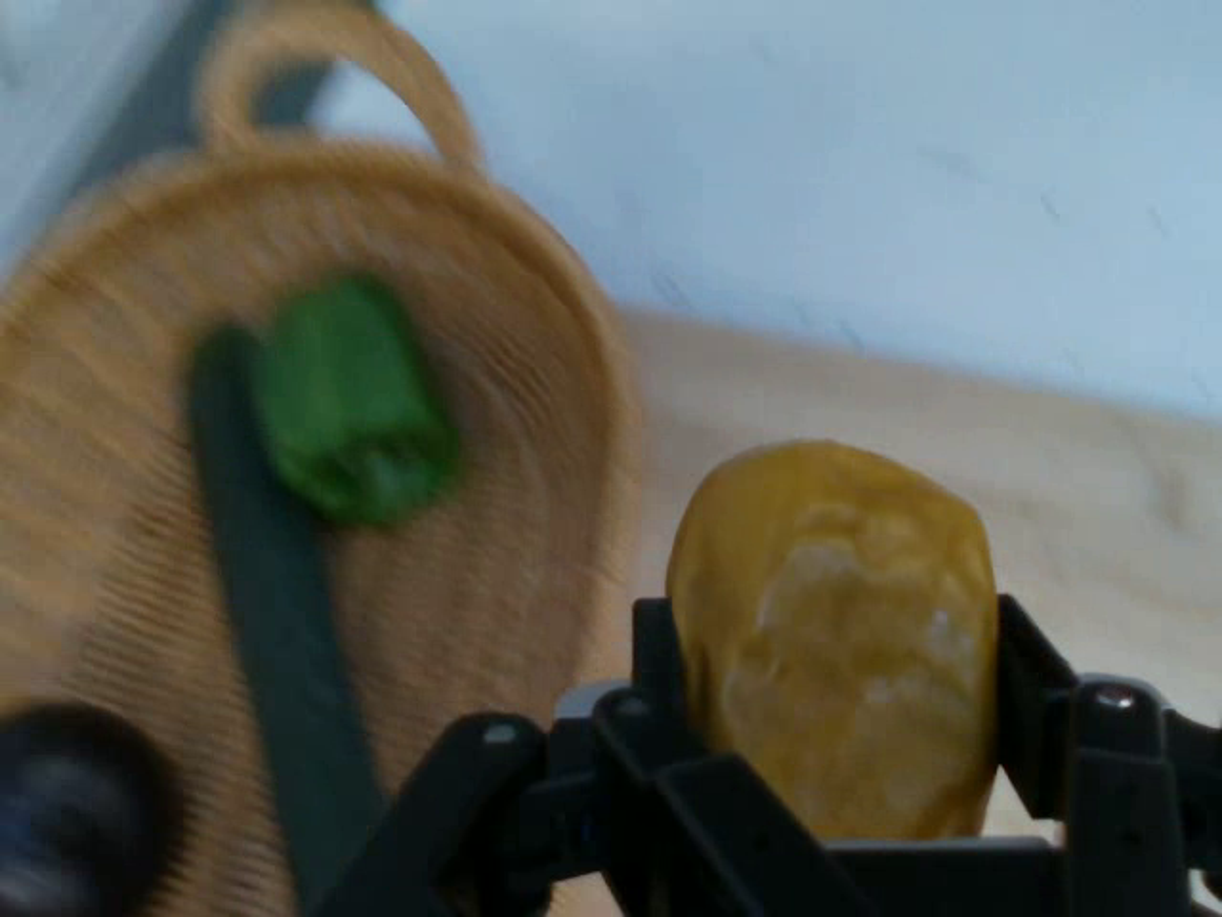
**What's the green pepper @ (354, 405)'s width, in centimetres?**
Around 6.5 cm

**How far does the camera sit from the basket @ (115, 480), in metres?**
Around 0.477 m

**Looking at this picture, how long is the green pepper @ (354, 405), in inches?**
Around 3.7 in

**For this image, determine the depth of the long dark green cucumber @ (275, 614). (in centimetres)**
Around 40.5 cm

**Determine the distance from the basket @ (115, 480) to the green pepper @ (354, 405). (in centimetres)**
Around 13.7 cm

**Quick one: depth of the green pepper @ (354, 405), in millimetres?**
Around 405 mm

